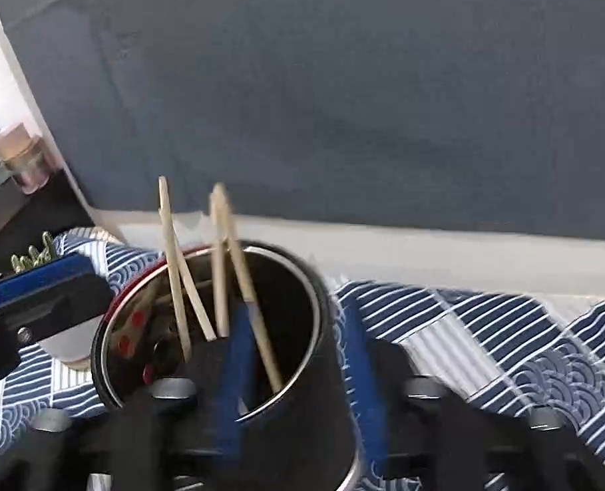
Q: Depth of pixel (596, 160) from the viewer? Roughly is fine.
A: 11 inches
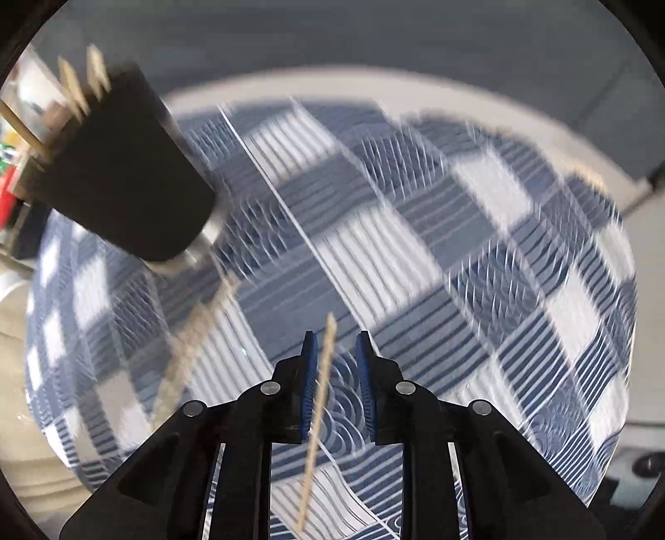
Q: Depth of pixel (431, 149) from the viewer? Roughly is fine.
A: 8 inches
